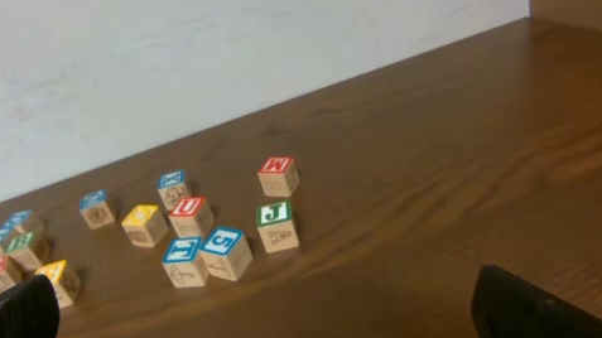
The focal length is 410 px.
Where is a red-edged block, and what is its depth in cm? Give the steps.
Pixel: (192, 215)
Opposite edges: (169, 217), (212, 217)
Size in pixels = 212 − 169 = 43 px
Real size ≈ 4.2 cm
Distance = focal length × real size ÷ size in pixels = 410 × 4.2 ÷ 43 = 40.0 cm
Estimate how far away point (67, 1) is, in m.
0.521
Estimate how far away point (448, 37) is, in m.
0.643
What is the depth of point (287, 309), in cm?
30.3
